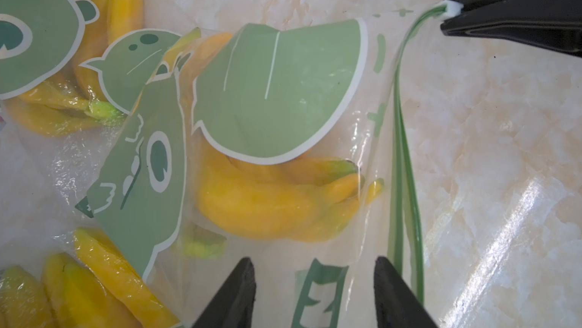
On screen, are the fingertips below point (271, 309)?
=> No.
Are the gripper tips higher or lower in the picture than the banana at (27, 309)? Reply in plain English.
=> The gripper tips are higher in the picture.
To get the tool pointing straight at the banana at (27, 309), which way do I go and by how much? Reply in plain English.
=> Go 245 millimetres left and 139 millimetres down.
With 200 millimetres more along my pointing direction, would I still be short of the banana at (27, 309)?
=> No
